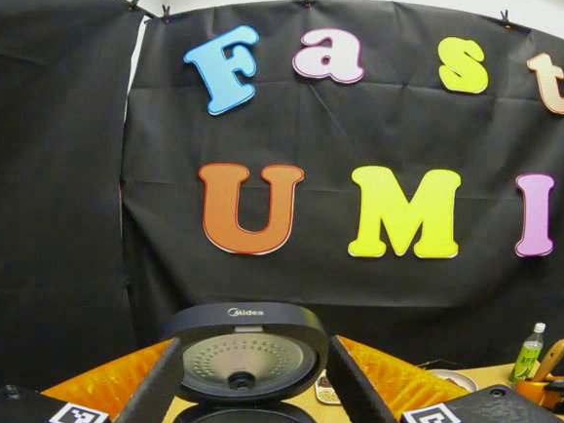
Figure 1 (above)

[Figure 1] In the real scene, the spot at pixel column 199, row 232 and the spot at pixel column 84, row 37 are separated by 81.4 cm, point to point.
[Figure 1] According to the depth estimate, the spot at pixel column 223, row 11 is 90.3 cm from the camera.
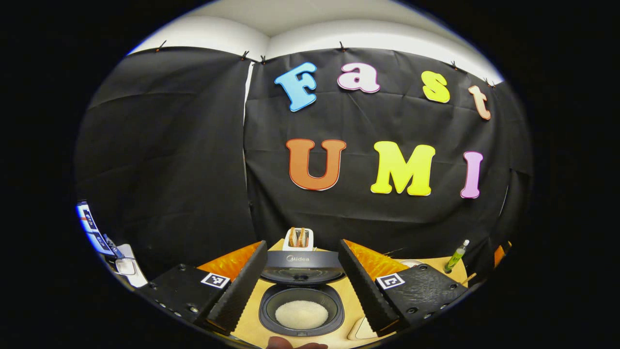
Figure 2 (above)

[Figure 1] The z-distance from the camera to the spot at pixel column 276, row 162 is 88.8 cm.
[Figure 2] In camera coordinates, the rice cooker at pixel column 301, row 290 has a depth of 32.1 cm.
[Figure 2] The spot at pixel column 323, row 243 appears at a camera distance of 81.2 cm.
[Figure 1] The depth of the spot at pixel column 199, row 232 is 90.9 cm.
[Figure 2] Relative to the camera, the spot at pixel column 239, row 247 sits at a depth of 84.7 cm.
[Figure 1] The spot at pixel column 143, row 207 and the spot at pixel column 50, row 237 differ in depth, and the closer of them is the spot at pixel column 50, row 237.
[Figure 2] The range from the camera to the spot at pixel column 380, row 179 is 70.2 cm.
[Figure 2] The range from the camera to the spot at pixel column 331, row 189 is 77.9 cm.
